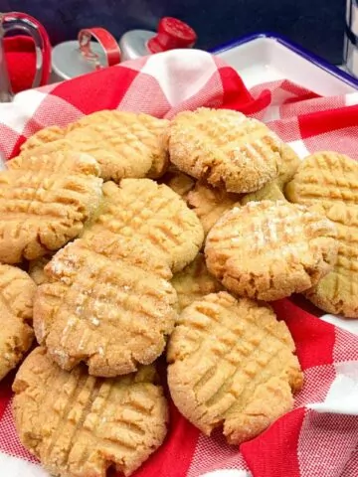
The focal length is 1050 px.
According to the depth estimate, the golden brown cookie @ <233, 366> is 47.3 cm from the camera.
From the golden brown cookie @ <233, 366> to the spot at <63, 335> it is 7.7 cm.
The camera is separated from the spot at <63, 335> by 46.9 cm.
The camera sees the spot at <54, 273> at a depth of 48.3 cm.
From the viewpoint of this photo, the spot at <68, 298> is 47.7 cm away.
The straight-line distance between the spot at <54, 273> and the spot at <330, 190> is 14.8 cm.
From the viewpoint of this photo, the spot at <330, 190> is 53.2 cm away.
